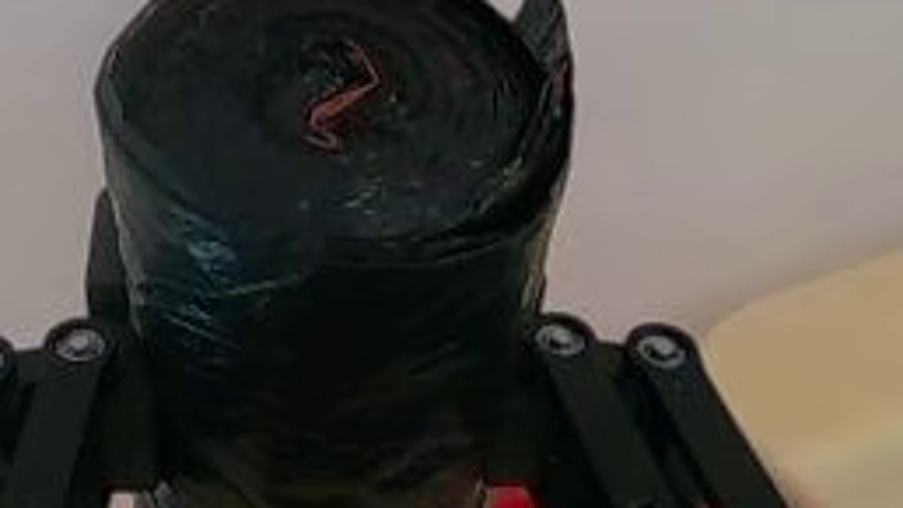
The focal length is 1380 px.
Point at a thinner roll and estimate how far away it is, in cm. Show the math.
Pixel: (334, 127)
Edge pixels: (117, 231), (547, 231)
Size in pixels = 547 − 117 = 430 px
True size ≈ 4.5 cm
Depth = focal length × true size / size in pixels = 1380 × 4.5 / 430 = 14.4 cm
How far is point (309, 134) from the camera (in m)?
0.142
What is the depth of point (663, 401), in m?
0.153
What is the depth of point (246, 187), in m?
0.138
